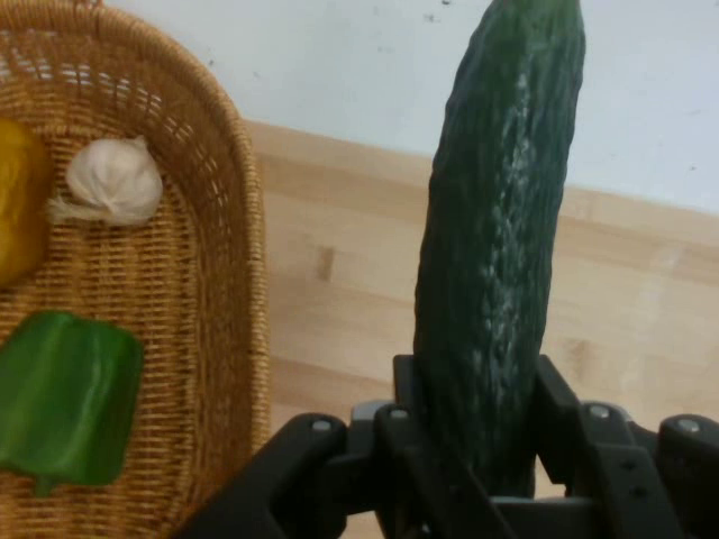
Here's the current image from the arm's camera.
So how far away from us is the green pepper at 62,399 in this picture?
32 centimetres
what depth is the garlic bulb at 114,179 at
36 centimetres
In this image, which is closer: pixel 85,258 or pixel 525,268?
pixel 525,268
